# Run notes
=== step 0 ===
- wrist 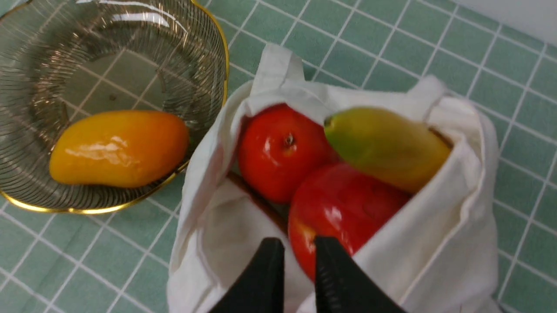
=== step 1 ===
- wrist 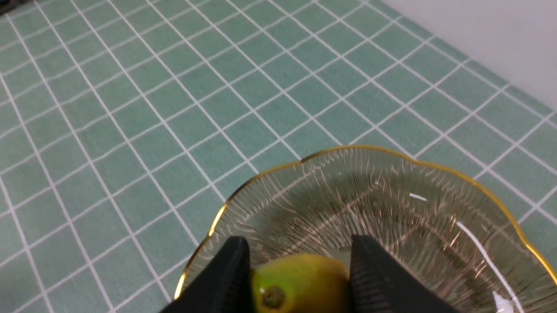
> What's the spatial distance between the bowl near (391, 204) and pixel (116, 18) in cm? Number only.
34.9
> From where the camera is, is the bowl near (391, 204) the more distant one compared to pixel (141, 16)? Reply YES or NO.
NO.
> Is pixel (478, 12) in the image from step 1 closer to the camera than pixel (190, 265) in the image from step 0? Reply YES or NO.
NO.
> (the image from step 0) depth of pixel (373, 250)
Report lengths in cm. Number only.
20.6
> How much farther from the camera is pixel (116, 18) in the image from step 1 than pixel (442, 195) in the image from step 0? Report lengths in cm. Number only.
21.2
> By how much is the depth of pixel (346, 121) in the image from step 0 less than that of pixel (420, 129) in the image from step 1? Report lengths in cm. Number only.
14.6
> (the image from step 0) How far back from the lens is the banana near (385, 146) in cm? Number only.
20.6
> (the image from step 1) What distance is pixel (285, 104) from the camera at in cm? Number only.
35.9
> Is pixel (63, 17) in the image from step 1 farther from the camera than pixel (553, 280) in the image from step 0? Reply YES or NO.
YES.
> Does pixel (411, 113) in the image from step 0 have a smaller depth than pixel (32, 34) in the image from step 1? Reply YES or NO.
YES.
